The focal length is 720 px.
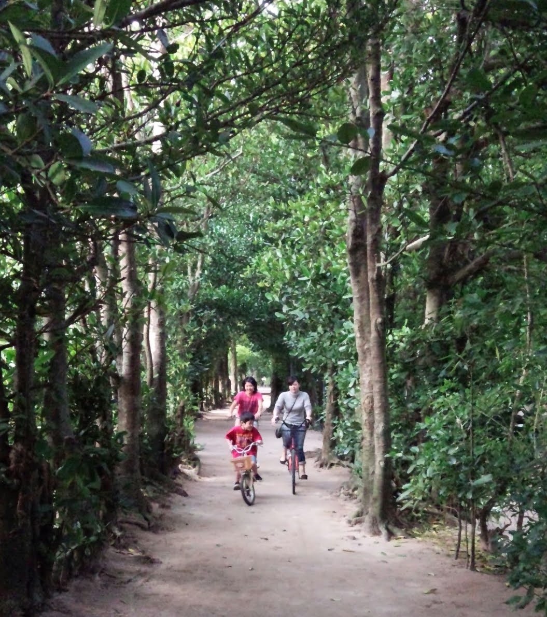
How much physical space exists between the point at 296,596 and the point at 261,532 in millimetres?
2984

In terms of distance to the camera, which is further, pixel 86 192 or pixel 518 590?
pixel 518 590

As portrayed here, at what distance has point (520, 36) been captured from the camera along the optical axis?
3881mm

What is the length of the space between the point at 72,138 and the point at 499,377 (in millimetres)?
5778

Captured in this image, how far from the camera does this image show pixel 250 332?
92.4 ft

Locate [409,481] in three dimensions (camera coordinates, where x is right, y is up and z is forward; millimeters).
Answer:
(1778, -2260, 9422)

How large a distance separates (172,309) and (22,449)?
11266 millimetres

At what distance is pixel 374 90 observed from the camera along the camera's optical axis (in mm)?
8695

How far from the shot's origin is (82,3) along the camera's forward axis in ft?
11.5

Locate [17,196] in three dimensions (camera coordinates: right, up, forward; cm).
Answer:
(-140, 62, 395)

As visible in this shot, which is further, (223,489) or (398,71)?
(223,489)

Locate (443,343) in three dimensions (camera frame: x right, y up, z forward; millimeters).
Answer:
(2113, -438, 8945)

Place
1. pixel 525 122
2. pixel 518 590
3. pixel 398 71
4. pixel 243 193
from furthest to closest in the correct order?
pixel 243 193
pixel 398 71
pixel 518 590
pixel 525 122

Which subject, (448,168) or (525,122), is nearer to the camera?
(525,122)

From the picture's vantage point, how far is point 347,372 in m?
11.2

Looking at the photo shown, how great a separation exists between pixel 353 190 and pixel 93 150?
6.63 m

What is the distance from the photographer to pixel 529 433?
5656 millimetres

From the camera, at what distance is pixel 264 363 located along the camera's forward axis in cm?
5044

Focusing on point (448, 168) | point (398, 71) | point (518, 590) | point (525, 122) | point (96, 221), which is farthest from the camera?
point (398, 71)

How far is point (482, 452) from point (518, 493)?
2.17 metres

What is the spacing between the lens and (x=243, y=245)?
76.8 feet

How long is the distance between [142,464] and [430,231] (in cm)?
881

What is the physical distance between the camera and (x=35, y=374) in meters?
5.24
